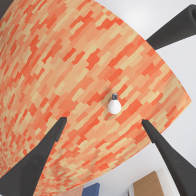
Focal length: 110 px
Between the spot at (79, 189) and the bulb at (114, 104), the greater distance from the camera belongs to the spot at (79, 189).
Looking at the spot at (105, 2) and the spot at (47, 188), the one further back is the spot at (105, 2).
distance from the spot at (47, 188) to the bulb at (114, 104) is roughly 58.3 centimetres
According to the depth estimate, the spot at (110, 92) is 27.1 centimetres from the camera.
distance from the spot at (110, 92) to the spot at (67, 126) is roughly 15.4 centimetres
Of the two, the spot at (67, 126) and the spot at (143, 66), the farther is the spot at (67, 126).
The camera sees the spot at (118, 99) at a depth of 27.3 centimetres.
